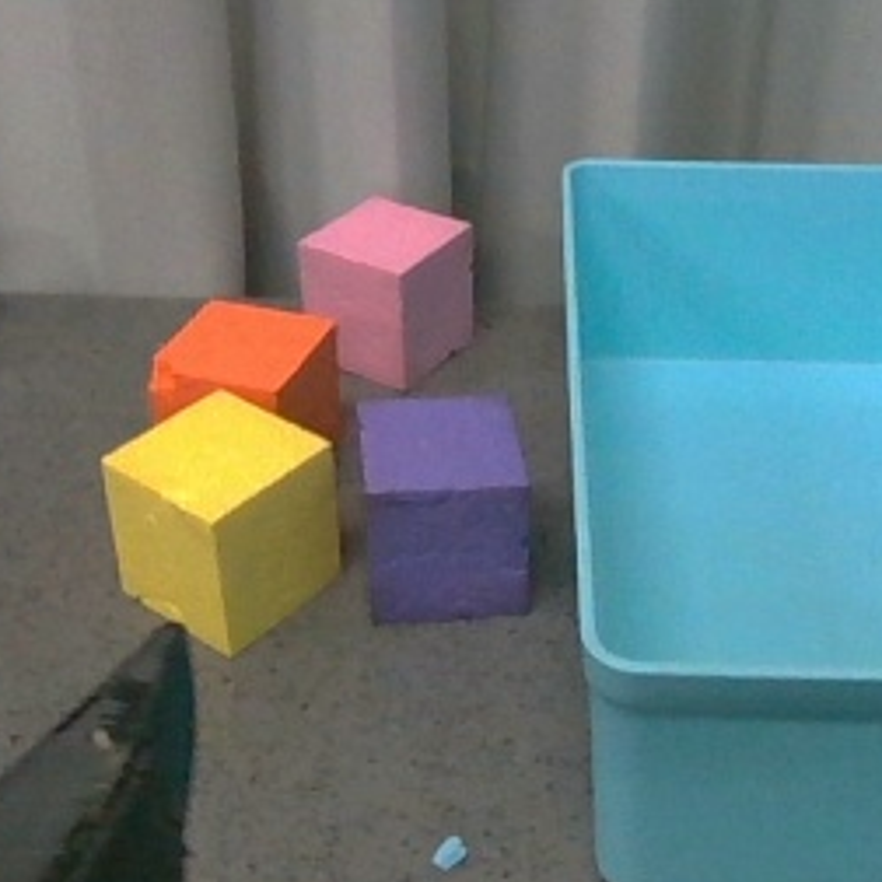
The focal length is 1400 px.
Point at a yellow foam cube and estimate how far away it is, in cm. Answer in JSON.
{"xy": [222, 491], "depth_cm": 47.5}
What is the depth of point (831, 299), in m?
0.654
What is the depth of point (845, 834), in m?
0.381
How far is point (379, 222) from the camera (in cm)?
67.8
